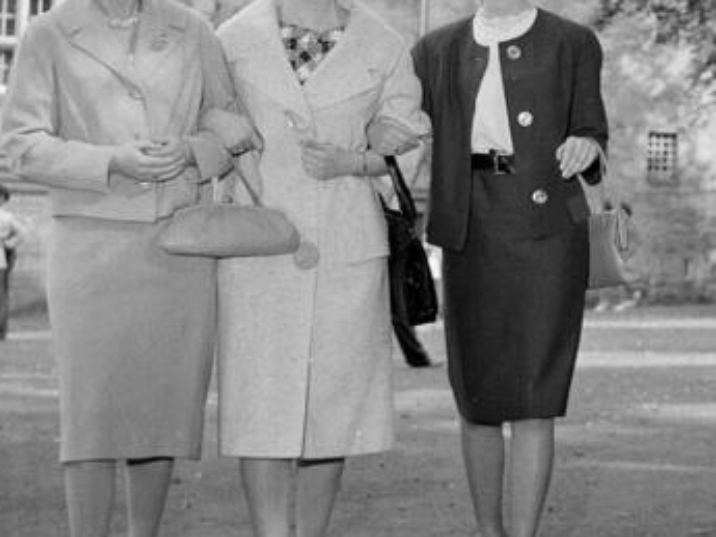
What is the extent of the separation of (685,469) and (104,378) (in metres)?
4.57

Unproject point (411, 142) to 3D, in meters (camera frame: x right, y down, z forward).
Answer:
(0.16, -0.37, 5.82)

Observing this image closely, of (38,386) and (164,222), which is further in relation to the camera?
(38,386)

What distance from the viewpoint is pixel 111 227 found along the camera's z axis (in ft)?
18.1

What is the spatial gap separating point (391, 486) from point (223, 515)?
1.12m

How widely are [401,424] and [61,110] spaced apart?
6511mm

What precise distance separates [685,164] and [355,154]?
4202 cm

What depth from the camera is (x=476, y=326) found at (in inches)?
239

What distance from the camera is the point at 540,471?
5.98 meters

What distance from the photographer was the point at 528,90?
605cm

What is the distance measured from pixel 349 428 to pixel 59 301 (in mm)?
935

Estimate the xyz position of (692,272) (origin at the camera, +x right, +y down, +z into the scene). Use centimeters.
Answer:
(789, 10, 4663)

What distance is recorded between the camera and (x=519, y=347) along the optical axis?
19.7ft

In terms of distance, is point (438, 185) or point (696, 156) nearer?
point (438, 185)

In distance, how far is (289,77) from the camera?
583 cm

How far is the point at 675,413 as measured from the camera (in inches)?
489

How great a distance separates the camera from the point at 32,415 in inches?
507

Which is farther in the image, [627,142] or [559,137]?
[627,142]

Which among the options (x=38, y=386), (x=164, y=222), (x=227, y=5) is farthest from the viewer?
(x=227, y=5)

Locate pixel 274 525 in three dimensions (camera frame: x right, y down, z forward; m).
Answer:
(-0.24, 0.74, 5.74)

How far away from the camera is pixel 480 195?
6055 mm

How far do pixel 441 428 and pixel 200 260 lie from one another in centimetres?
624

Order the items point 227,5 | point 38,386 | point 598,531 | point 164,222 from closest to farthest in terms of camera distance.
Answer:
point 164,222, point 598,531, point 38,386, point 227,5
